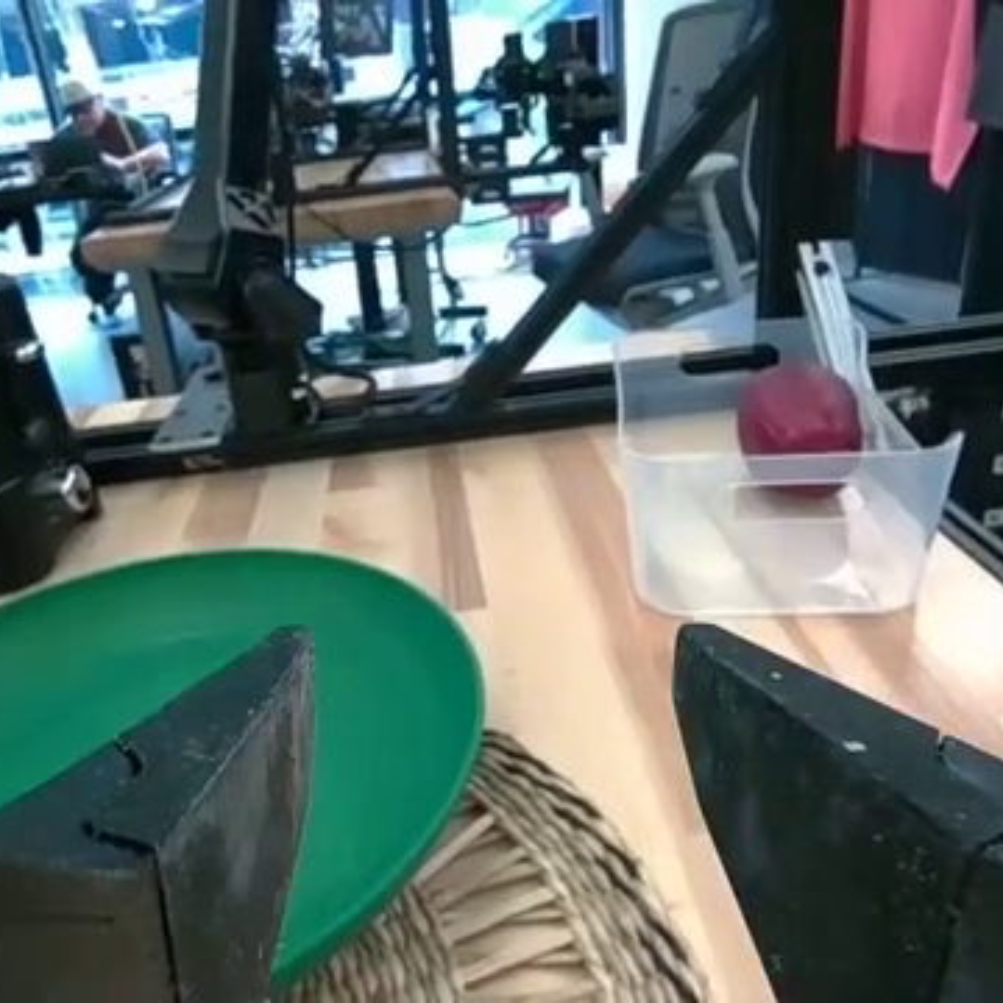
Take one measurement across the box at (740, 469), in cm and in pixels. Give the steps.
True size ~ 13.2 cm
Edges: (622, 473), (954, 462)
Apparent size = sqrt((954 - 622)**2 + (473 - 462)**2) = 332 px
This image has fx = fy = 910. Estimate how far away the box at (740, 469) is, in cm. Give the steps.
Depth = focal length * true size / apparent size = 910 * 13.2 / 332 = 36.2 cm
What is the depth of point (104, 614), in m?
0.416
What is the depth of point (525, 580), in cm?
46.1
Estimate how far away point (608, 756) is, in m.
0.340
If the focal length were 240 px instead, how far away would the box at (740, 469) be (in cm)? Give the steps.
Depth = focal length * true size / apparent size = 240 * 13.2 / 332 = 9.5 cm
